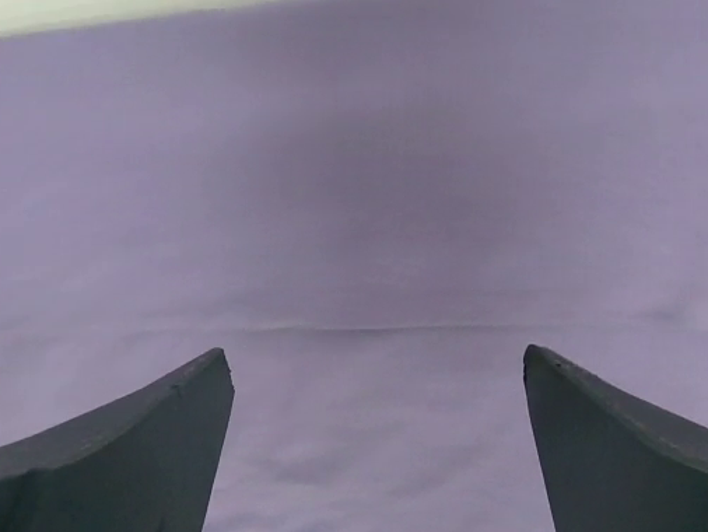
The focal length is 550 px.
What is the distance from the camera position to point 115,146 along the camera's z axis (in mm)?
236

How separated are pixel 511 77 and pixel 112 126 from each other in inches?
6.46

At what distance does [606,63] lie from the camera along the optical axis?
0.20 m

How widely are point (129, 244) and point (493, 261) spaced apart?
160 millimetres

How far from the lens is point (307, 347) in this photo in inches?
9.59

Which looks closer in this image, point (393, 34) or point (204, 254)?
point (393, 34)

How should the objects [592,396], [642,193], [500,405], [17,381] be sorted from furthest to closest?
[17,381] > [500,405] > [642,193] > [592,396]

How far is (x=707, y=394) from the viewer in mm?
221

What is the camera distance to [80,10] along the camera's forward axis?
0.23m

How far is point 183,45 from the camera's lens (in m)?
0.22

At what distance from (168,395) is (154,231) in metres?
0.15

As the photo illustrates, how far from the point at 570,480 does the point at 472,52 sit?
158 millimetres

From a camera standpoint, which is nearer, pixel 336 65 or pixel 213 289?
pixel 336 65

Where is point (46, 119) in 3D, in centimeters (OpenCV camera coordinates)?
(-13.1, -6.2, 23.8)

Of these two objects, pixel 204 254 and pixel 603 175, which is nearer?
pixel 603 175

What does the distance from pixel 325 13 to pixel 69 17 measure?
105mm

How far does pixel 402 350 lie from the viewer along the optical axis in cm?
23.6

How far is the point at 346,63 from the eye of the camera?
0.696 feet

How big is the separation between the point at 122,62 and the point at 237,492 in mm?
207

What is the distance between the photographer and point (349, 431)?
0.826ft

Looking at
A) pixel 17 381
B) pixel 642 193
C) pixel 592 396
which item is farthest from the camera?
pixel 17 381

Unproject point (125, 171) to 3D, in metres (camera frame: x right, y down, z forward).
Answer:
(-0.098, -0.040, 0.238)

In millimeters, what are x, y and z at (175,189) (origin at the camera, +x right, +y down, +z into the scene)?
(-76, -32, 236)
